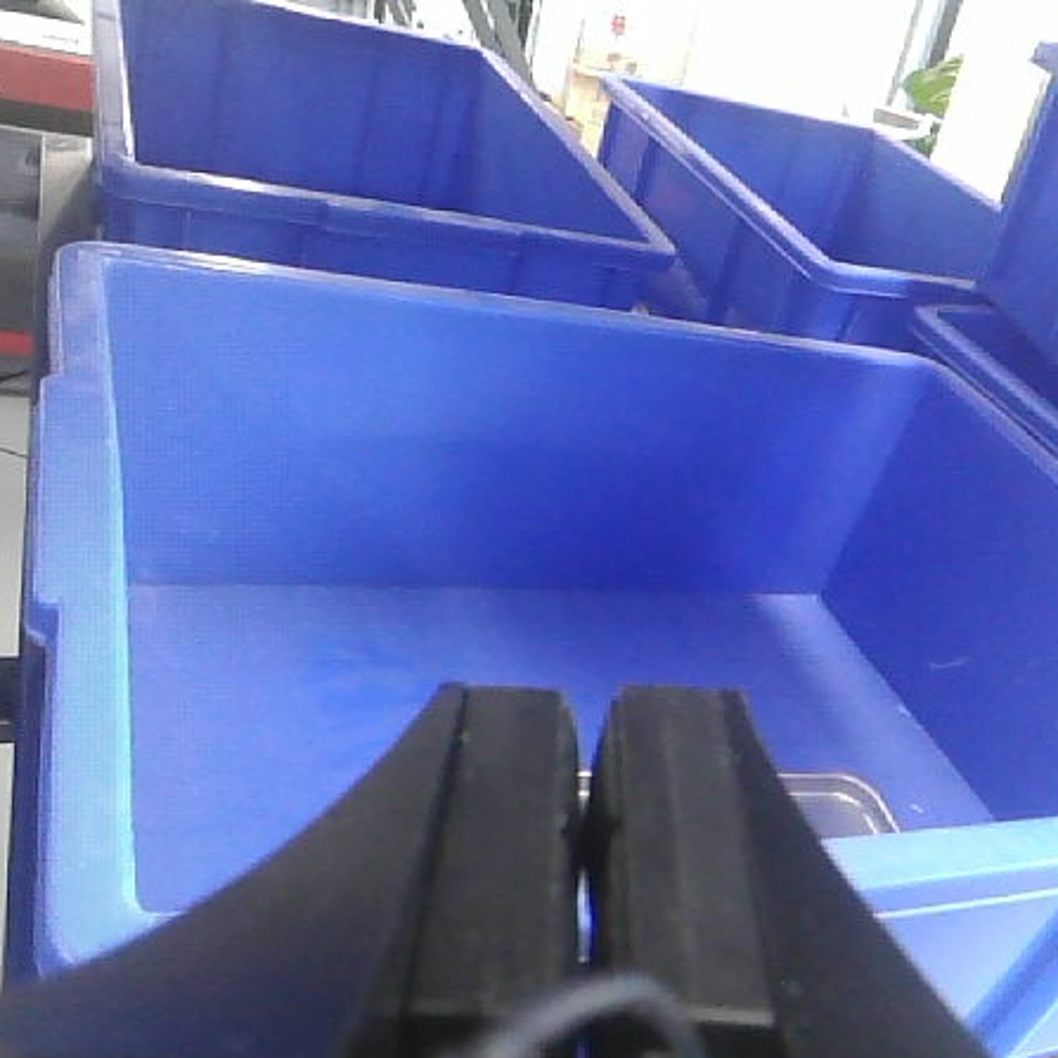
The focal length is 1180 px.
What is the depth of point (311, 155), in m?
1.024
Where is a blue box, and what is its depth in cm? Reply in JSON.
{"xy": [588, 502], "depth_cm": 63.1}
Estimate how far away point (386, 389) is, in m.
0.551
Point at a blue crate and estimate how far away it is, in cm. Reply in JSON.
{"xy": [268, 131], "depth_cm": 100.5}
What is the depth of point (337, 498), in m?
0.573
